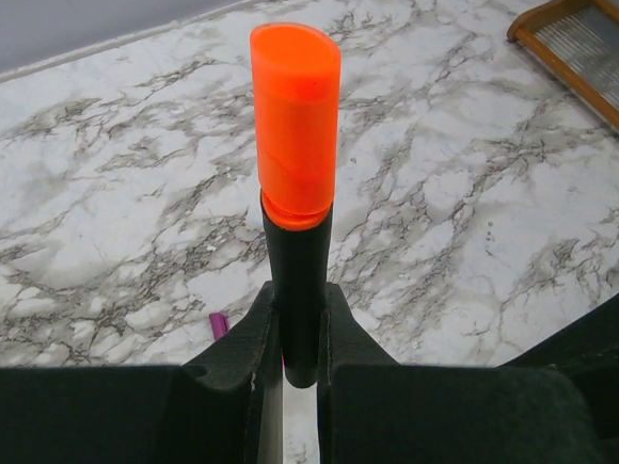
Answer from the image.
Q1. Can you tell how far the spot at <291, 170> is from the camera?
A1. 8.3 centimetres

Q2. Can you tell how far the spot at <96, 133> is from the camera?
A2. 46.7 centimetres

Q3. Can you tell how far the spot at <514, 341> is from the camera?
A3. 39.2 centimetres

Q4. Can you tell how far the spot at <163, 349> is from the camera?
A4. 36.8 centimetres

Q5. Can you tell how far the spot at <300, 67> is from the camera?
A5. 7.1 centimetres

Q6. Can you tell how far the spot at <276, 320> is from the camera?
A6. 11.0 centimetres

